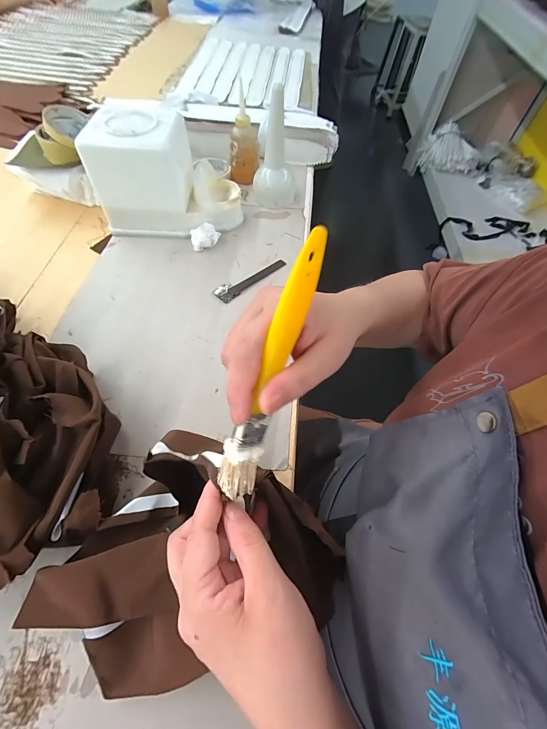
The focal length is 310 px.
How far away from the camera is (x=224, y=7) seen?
4.531 feet

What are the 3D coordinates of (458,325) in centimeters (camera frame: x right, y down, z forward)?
(17.9, -3.7, 30.2)

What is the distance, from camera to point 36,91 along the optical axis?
0.768 metres

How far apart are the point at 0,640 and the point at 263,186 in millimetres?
752

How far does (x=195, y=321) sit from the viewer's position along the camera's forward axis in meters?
0.496

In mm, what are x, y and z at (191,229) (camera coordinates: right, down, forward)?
(-150, -246, 572)

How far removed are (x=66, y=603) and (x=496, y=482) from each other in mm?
327

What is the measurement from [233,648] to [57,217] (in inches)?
29.62

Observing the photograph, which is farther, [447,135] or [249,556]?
[447,135]

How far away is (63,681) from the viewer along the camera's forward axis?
0.910ft

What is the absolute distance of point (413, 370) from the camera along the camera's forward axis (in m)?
0.551

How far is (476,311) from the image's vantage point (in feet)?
0.924

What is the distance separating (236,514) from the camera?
0.206 metres

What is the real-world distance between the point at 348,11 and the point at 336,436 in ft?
7.640

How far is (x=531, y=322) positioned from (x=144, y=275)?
1.772ft

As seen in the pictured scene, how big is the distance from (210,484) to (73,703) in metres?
0.254

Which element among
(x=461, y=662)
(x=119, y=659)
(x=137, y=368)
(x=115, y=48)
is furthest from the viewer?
(x=115, y=48)

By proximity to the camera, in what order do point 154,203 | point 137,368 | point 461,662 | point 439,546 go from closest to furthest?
point 461,662
point 439,546
point 137,368
point 154,203

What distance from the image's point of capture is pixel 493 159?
75.56 inches

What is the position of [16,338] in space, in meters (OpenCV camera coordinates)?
(-0.321, -0.033, 0.392)

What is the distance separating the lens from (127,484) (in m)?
0.365

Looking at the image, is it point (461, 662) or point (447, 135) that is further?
point (447, 135)

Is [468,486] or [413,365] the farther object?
[413,365]
